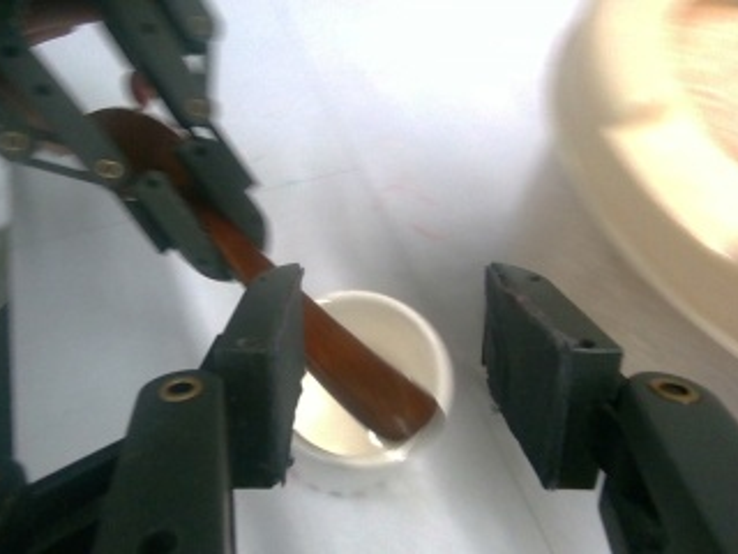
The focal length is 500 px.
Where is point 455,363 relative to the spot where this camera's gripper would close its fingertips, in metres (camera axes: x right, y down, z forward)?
(0.038, 0.034, 0.135)

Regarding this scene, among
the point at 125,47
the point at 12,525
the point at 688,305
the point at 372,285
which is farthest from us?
the point at 372,285

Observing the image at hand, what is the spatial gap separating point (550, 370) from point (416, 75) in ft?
1.073

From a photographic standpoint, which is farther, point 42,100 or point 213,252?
point 213,252

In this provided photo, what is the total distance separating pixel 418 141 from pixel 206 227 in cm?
20.5

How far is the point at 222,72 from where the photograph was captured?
0.344 meters

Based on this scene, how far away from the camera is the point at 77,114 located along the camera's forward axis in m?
0.125

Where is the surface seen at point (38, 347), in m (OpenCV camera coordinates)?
(-0.157, 0.033, 0.230)

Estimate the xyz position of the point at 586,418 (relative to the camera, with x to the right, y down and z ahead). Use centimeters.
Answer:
(3.2, 2.1, 7.6)

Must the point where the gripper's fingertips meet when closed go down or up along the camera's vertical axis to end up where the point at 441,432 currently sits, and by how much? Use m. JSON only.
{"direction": "down", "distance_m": 0.062}

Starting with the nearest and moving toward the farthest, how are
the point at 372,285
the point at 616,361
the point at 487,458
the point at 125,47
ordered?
the point at 616,361 → the point at 125,47 → the point at 487,458 → the point at 372,285

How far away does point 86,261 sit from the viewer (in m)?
0.257

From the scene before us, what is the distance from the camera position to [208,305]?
0.824 ft

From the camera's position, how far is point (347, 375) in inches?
5.06

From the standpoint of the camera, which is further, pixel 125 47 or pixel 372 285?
pixel 372 285

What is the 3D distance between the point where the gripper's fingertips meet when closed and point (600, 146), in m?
0.074

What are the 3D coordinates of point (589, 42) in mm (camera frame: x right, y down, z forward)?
(62, -67, 144)

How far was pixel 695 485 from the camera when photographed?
5.4 cm

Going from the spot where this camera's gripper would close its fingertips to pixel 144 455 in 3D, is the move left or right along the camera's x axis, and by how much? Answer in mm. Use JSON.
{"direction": "left", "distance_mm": 30}

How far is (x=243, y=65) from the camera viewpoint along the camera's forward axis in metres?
0.349

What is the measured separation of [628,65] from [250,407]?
5.09 inches

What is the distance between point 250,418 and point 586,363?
5.0 centimetres

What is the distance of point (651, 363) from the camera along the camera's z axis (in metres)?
0.153

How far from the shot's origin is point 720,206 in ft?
0.380

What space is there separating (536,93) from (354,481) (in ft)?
0.997

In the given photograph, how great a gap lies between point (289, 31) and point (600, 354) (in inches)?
14.62
